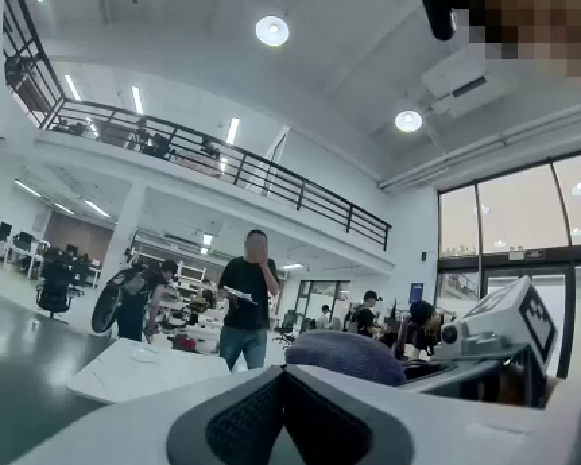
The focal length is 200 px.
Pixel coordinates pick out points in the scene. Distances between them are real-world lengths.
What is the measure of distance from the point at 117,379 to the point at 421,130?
21.013 feet

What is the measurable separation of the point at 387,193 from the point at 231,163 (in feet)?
14.501

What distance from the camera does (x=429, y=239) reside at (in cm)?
427.6

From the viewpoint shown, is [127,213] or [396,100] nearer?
[127,213]

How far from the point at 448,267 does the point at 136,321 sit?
535.9cm

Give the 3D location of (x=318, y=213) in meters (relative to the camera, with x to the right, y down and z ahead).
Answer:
(0.588, -0.400, 4.267)

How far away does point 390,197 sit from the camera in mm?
5727

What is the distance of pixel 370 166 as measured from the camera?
17.931ft

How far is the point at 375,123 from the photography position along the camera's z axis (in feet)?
15.768

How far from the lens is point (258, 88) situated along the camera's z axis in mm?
4216

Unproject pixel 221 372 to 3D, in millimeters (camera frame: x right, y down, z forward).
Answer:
(-394, 786, 949)

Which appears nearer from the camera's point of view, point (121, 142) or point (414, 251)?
point (121, 142)

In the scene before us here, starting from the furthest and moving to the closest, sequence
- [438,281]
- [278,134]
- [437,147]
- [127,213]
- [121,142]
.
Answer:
[278,134] > [437,147] > [438,281] > [121,142] > [127,213]

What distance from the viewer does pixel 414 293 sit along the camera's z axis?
3.973 m

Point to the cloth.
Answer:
(345, 353)

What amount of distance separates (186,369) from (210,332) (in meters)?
2.661

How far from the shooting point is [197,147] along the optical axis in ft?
12.297

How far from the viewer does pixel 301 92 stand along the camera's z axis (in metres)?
4.479
